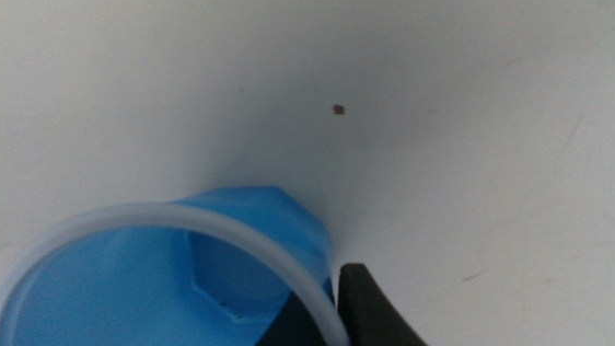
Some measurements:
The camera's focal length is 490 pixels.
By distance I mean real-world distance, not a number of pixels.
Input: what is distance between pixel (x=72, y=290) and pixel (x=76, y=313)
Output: 0.7cm
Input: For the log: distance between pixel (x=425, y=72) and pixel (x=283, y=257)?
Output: 7.0cm
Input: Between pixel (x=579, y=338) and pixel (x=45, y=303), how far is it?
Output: 16.5cm
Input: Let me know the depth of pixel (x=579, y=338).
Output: 16.2cm
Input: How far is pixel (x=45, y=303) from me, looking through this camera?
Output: 14.0cm
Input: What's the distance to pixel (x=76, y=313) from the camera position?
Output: 13.9cm
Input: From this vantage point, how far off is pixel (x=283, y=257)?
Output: 14.8cm
